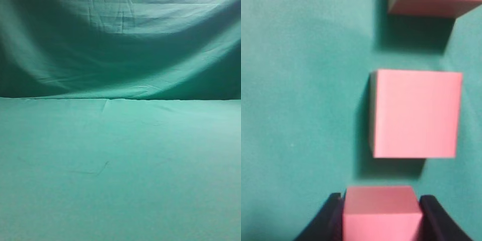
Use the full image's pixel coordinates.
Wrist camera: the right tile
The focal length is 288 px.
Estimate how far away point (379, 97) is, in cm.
9.7
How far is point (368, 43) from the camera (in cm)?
12.0
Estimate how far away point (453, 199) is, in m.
0.139
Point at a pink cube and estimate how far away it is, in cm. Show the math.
Location: (381, 236)
Edge pixels: (343, 234), (421, 234)
Size in pixels = 421 - 343 = 78 px
Actual size ≈ 2.8 cm
Depth = focal length × actual size / size in pixels = 288 × 2.8 / 78 = 10.3 cm
